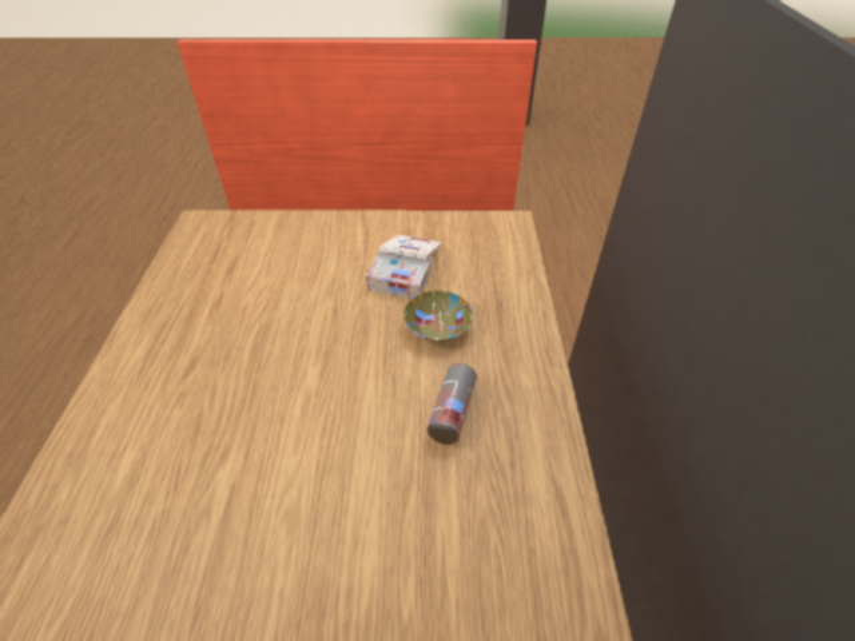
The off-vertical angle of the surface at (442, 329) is 90°.
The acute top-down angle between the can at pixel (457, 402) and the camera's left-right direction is 73°.
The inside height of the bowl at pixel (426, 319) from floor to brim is 36 millimeters.
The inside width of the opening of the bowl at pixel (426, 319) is 130 millimeters.
